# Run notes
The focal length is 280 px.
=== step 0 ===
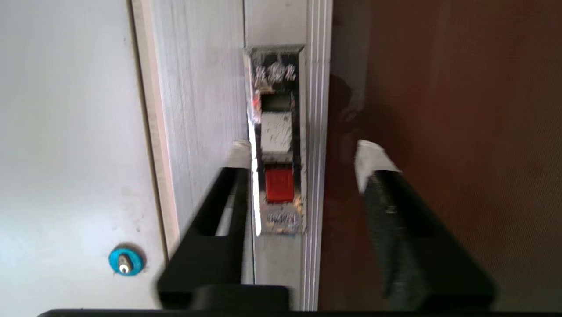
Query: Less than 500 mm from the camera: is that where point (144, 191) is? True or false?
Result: true
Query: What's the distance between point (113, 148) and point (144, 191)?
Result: 69 mm
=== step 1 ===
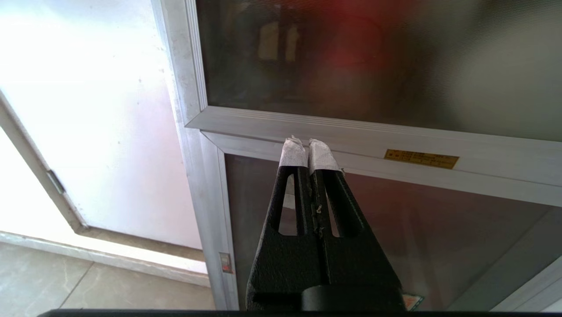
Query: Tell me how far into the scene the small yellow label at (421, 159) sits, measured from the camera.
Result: 361 mm
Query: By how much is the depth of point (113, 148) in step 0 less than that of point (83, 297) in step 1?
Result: 718 mm
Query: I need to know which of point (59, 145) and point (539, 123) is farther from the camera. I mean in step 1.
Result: point (59, 145)
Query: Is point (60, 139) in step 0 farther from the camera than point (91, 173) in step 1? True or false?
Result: false
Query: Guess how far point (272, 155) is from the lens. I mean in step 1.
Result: 412 mm
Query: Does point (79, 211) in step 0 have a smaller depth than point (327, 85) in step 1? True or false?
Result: false
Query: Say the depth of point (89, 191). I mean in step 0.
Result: 386 mm
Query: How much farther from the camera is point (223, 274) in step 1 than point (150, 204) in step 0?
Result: 272 mm
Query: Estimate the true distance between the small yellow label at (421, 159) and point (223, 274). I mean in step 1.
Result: 513 mm
